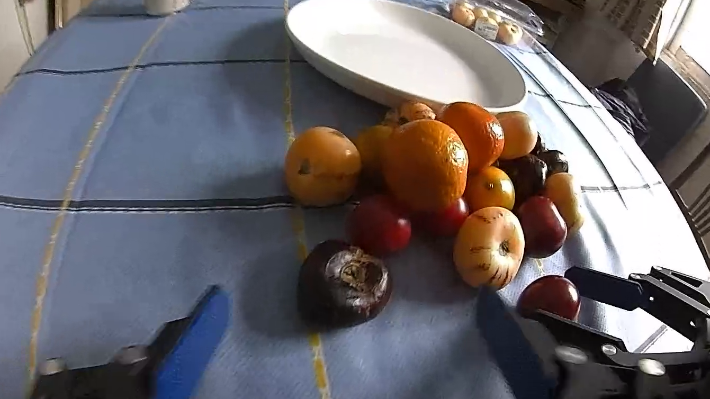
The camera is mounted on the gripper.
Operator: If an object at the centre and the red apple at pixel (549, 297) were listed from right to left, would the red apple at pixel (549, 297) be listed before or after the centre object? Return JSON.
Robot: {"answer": "before"}
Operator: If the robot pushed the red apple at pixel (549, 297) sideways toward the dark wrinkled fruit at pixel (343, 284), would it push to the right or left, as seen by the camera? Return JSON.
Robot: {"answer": "left"}
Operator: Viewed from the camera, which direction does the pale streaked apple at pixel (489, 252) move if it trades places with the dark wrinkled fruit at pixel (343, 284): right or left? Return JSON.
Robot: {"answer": "left"}
